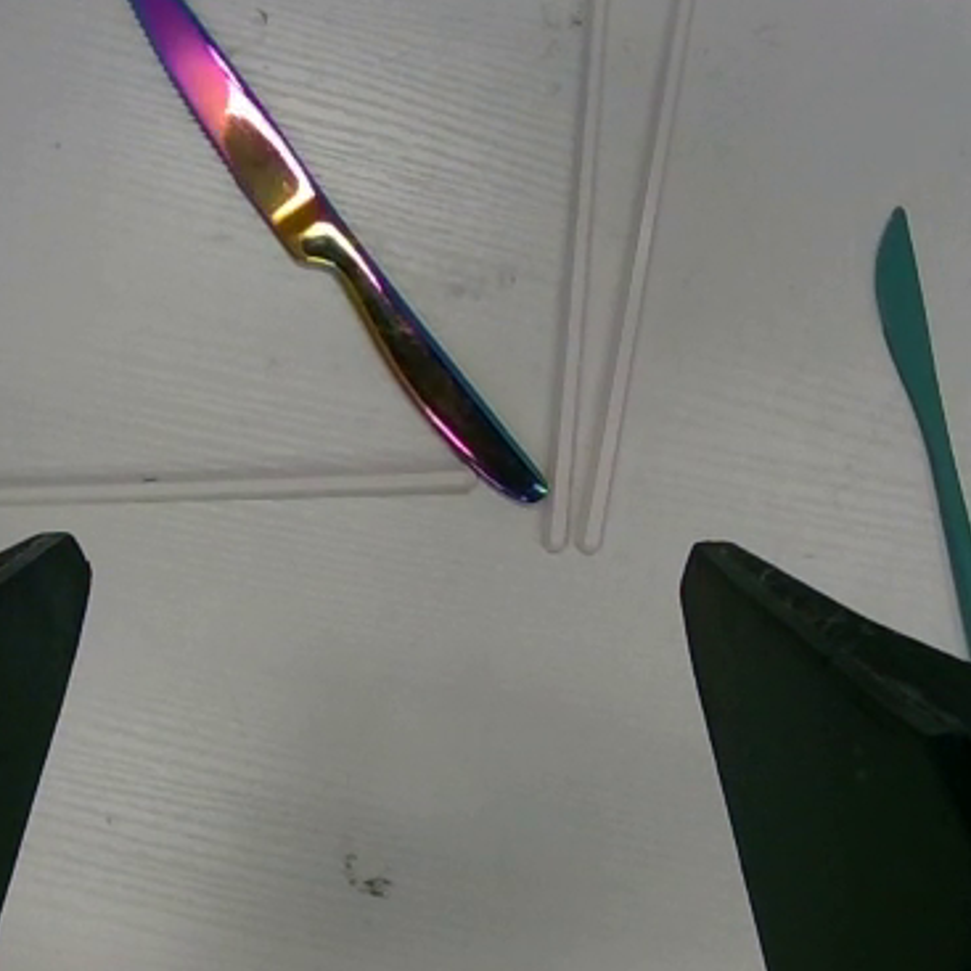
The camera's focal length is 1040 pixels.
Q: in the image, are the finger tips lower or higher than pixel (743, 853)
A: In the image, the finger tips appear higher than pixel (743, 853).
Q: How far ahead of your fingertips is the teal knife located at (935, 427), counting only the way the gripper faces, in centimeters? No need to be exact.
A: Close to 13 cm.
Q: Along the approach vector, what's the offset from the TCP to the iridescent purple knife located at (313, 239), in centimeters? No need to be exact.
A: 16 cm along the approach axis.
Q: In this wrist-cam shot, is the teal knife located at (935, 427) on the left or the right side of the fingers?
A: The teal knife located at (935, 427)? right.
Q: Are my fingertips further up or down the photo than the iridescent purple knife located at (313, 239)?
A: The fingertips are further down in the photo.
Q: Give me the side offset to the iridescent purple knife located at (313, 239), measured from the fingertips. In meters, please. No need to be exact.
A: 0.03 m to the left or so.
